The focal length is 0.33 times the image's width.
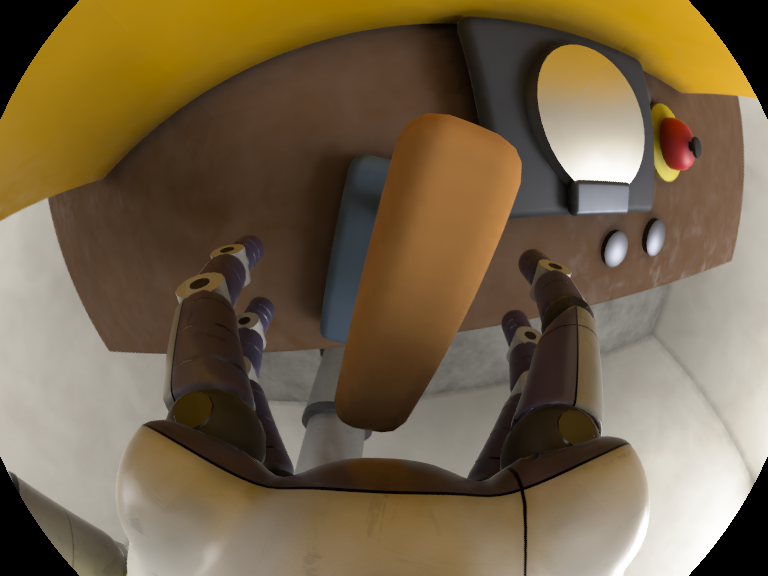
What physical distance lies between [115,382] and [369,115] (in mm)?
2082

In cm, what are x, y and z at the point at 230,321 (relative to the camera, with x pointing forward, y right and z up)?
(9.0, -6.3, -1.4)

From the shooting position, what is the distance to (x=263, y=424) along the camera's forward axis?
104 millimetres

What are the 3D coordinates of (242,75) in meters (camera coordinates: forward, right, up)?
(0.150, -0.133, 0.199)

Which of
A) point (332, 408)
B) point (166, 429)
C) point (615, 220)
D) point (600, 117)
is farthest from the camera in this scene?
point (332, 408)

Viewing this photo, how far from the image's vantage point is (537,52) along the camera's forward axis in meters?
0.11

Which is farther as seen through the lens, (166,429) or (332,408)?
(332,408)

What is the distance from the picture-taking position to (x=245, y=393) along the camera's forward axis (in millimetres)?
64

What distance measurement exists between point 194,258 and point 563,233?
1.360ft

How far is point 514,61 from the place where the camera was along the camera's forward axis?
117mm

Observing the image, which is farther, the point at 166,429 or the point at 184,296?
the point at 184,296

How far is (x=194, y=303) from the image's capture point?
0.281 feet

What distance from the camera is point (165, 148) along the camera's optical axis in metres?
0.18

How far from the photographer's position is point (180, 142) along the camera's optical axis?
0.580 ft

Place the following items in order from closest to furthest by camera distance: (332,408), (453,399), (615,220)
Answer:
(615,220), (332,408), (453,399)

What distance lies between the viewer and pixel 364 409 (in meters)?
0.07

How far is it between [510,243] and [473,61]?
0.17 metres

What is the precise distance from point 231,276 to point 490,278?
0.742 ft

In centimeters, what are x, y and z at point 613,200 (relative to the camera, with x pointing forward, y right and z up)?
(14.8, 20.3, 7.7)

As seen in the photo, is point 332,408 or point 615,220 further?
point 332,408

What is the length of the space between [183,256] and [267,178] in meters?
0.16

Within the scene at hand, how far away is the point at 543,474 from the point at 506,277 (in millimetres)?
231

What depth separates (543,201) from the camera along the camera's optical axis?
0.556ft
